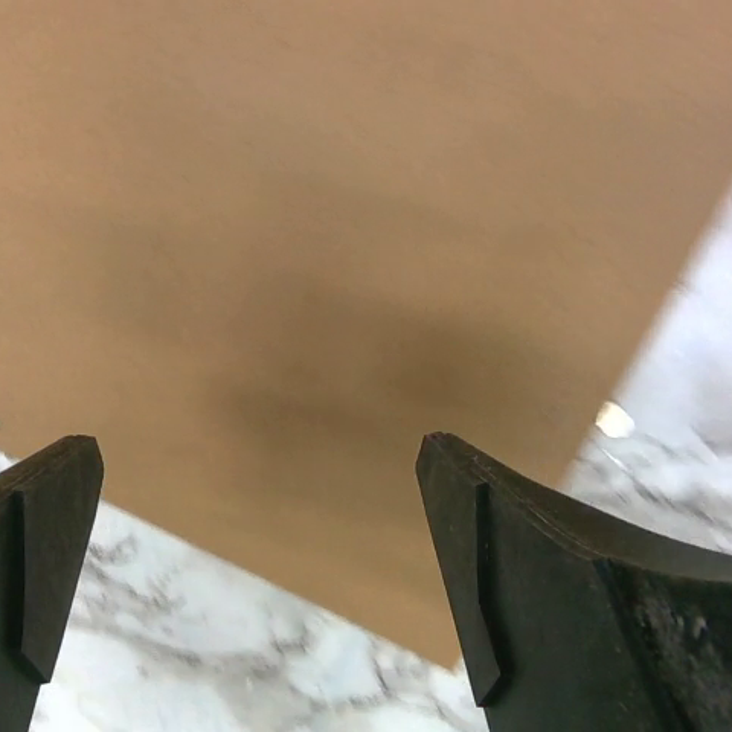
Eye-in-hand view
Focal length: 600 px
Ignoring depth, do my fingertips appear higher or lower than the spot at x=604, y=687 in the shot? higher
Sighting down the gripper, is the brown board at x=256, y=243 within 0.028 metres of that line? yes
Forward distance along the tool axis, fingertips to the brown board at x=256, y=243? 0.07 metres
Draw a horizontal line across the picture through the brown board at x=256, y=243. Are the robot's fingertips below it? yes
